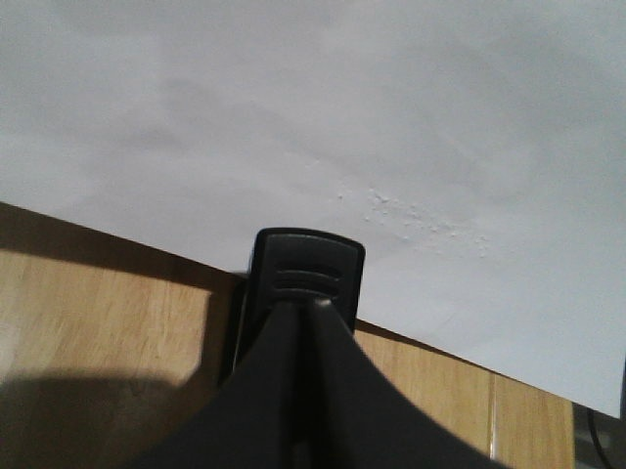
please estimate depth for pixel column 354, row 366 Its depth is about 3.4 in.
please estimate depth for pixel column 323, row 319 Its depth is about 4.1 in.
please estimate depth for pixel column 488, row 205 Its depth is about 8.7 in.
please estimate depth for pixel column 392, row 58 Its depth is about 7.9 in.
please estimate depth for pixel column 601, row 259 Its depth is about 9.4 in.
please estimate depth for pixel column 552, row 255 Its depth is about 9.1 in.
